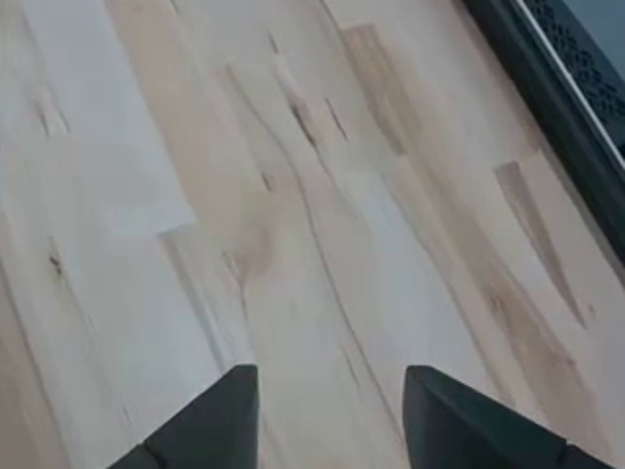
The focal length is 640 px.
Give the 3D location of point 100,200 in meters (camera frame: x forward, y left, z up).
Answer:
(0.319, 0.108, 0.017)

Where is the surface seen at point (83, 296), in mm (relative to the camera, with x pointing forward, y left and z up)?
(296, 110, -30)

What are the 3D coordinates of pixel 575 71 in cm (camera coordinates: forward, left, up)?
(81.5, -32.1, 19.9)

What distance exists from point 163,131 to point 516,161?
0.210 m

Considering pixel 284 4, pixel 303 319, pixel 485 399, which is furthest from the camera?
pixel 284 4

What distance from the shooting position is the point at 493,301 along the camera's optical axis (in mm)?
351

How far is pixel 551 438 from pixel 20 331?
0.264 metres

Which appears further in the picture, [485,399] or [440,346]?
[440,346]

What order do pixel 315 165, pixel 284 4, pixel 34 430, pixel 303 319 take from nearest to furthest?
1. pixel 34 430
2. pixel 303 319
3. pixel 315 165
4. pixel 284 4

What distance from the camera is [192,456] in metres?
0.069

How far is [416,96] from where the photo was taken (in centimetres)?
39.6

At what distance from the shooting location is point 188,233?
12.72 inches

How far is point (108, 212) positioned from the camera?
317 mm

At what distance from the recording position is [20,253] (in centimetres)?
29.8

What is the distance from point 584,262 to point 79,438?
0.292 m

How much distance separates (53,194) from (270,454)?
16.7 centimetres

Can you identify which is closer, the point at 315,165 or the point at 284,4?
the point at 315,165

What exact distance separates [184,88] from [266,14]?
0.076 m

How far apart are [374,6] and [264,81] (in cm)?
9.7

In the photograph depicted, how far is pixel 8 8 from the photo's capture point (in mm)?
352

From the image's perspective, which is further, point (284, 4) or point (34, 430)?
point (284, 4)

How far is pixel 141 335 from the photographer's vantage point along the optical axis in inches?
11.65

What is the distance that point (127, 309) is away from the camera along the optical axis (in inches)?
11.78
